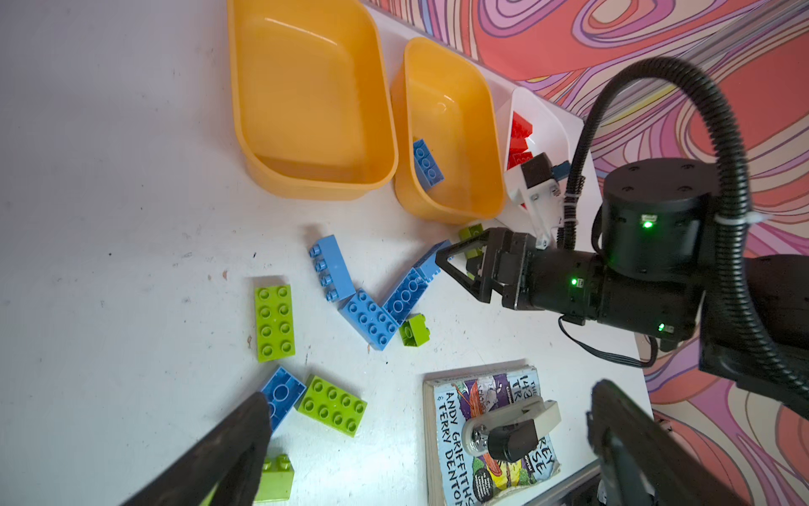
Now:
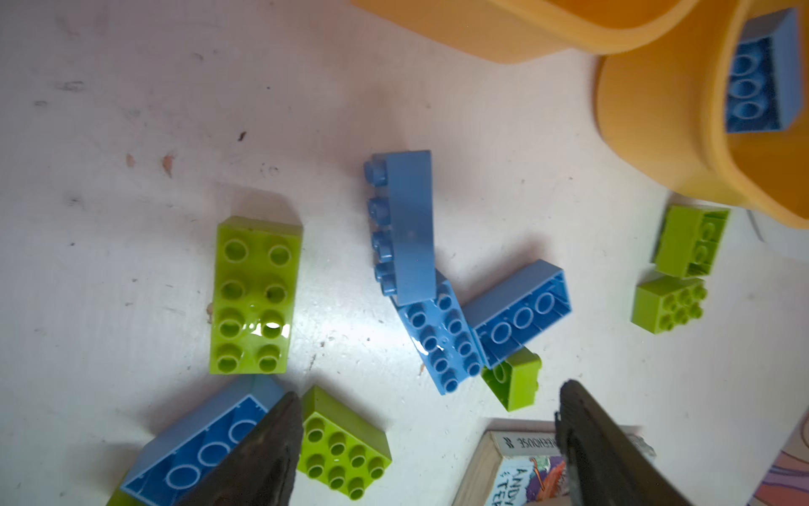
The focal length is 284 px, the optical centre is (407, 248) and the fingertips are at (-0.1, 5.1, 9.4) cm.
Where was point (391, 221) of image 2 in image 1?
[327, 264]
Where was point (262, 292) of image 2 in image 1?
[278, 312]
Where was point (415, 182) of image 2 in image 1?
[331, 247]
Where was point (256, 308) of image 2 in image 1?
[276, 321]
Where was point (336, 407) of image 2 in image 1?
[326, 379]
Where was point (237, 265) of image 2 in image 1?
[265, 301]
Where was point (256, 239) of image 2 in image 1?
[272, 289]
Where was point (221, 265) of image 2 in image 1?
[258, 304]
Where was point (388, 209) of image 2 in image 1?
[325, 262]
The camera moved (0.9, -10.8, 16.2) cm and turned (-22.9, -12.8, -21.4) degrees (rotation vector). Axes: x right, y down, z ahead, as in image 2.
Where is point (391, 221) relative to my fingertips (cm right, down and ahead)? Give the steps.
Match in image 1: (327, 264)
Lens distortion: small
Corrected for the turn = (327, 264) rotated by (22.9, 12.8, 21.4) degrees = (410, 130)
Disparity in y = 130 - 221 = -91 px
Pixels from centre = 130 - 248 = -118 px
Depth = (focal length * move down - pixels from centre * move ahead) / disparity = (284 * (-10.8) - (-118) * 16.2) / (-91) = (-3067.2 - (-1911.6)) / (-91) = -1155.6 / (-91) = 12.7 cm
Right of the camera = (x - centre x) * depth / focal length = (391 - 407) * 12.7 / 284 = -0.7 cm
Down from the camera = (y - centre y) * depth / focal length = (221 - 248) * 12.7 / 284 = -1.2 cm
Offset = (right, down, depth) - fingertips = (-0.7, -1.2, 12.7) - (-0.1, 5.1, 9.4) = (-0.6, -6.3, 3.3) cm
Between the fingers? no
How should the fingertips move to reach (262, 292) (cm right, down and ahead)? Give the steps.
Match in image 1: (278, 312)
Lens distortion: small
Corrected for the turn = (278, 312) rotated by (22.9, 12.8, 21.4) degrees = (353, 161)
Disparity in y = 161 - 292 = -131 px
Pixels from centre = 161 - 248 = -87 px
Depth = (focal length * move down - pixels from centre * move ahead) / disparity = (284 * (-10.8) - (-87) * 16.2) / (-131) = (-3067.2 - (-1409.4)) / (-131) = -1657.8 / (-131) = 12.7 cm
Right of the camera: about -6.5 cm
Down from the camera: about 1.8 cm
Offset = (right, down, depth) - fingertips = (-6.5, 1.8, 12.7) - (-0.1, 5.1, 9.4) = (-6.4, -3.3, 3.3) cm
Between the fingers? no
